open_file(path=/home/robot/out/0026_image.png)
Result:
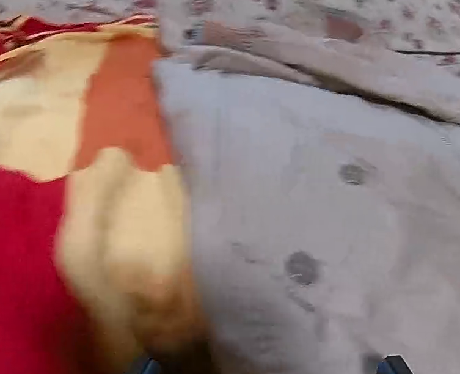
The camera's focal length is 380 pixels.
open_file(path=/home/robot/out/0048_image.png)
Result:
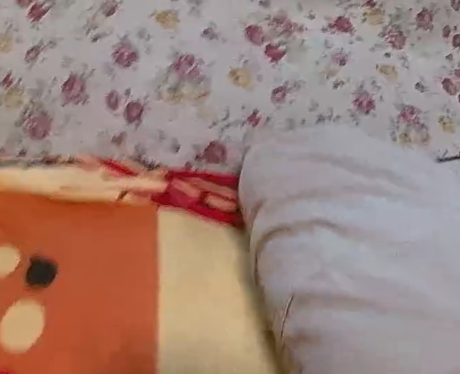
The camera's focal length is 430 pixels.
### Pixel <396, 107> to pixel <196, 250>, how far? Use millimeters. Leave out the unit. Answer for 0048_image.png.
277

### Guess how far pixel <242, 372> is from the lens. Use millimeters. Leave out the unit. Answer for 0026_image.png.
105

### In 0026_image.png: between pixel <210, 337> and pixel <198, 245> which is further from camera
pixel <198, 245>

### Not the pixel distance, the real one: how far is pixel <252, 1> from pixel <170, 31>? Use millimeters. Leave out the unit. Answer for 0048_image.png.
94

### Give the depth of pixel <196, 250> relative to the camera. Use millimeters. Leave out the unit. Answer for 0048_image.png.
297

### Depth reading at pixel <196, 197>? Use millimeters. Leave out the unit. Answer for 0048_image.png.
372

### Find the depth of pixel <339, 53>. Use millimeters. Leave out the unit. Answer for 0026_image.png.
317

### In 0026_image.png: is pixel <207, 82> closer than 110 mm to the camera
No.

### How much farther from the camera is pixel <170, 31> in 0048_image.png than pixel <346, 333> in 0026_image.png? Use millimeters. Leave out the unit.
276

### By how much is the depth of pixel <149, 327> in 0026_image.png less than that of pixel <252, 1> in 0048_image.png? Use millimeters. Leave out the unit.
306

